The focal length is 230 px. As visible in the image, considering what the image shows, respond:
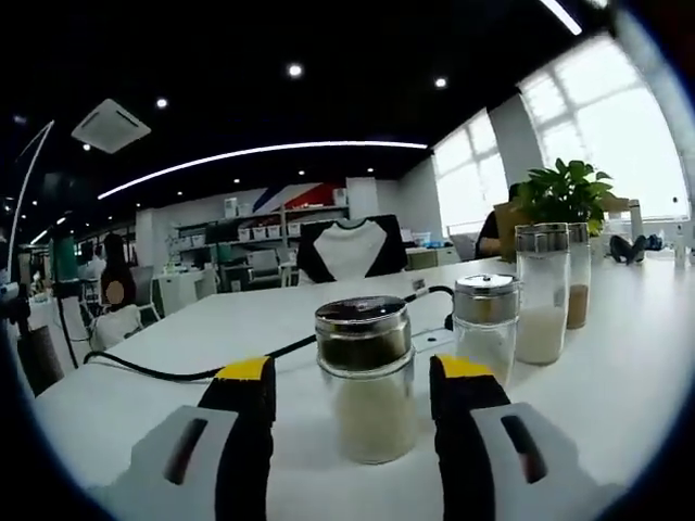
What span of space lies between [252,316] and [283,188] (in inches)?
197.53

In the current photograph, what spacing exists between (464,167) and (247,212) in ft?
14.599

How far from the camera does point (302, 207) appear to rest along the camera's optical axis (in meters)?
4.789

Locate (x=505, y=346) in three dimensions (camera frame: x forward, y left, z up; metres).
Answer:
(0.108, -0.091, -0.053)

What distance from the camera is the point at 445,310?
34.5 centimetres

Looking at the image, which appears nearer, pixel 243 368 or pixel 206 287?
pixel 243 368

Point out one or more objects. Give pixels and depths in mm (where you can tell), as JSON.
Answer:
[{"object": "potted plant", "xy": [565, 195]}, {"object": "black cable", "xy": [190, 377]}, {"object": "seasoning bottle", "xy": [368, 382], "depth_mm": 82}, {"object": "white table", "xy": [609, 369]}]

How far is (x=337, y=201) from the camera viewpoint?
4867mm

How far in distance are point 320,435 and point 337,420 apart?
4.1cm

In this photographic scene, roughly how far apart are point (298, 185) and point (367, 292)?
193.64 inches

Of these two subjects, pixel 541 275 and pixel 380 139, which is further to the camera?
pixel 380 139

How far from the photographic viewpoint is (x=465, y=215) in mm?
3296

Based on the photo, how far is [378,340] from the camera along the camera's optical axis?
8.2cm

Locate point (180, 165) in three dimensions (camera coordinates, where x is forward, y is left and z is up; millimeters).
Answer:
(2765, 2920, 1572)

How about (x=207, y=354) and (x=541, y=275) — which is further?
(x=207, y=354)

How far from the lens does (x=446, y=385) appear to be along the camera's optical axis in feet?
0.224

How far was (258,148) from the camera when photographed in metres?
3.053

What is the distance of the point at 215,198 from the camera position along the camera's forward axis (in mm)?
4474
